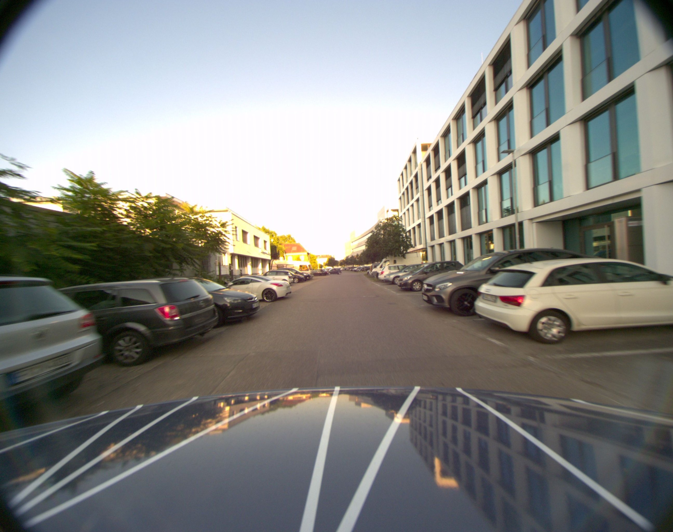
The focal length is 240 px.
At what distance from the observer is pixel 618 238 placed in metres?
8.07

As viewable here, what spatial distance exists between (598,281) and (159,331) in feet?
25.2

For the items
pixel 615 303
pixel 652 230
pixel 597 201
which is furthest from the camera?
pixel 597 201

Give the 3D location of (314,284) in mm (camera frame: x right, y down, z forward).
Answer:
(-2382, 1560, 23681)

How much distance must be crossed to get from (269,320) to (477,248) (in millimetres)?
16299

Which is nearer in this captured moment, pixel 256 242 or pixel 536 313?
pixel 536 313

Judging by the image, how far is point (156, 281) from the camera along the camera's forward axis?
27.2 feet

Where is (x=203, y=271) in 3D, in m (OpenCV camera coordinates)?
(-7.52, 0.16, 13.27)

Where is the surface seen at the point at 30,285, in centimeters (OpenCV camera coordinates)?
(-660, 37, 508)

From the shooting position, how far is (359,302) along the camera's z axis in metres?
11.1

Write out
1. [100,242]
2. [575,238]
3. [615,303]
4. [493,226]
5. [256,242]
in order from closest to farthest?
[615,303] → [100,242] → [575,238] → [493,226] → [256,242]

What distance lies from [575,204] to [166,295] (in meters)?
14.1

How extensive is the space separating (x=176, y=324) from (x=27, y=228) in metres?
5.08

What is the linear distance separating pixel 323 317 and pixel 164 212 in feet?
22.9

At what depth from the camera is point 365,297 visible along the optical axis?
488 inches

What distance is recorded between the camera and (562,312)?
406 centimetres

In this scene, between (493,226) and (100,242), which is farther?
(493,226)

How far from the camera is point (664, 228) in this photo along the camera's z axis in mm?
6938

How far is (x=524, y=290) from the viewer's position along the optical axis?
439 centimetres

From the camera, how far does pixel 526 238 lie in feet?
40.6

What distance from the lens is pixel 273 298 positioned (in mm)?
11288

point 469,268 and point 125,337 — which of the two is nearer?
point 125,337

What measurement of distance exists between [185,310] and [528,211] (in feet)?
50.7
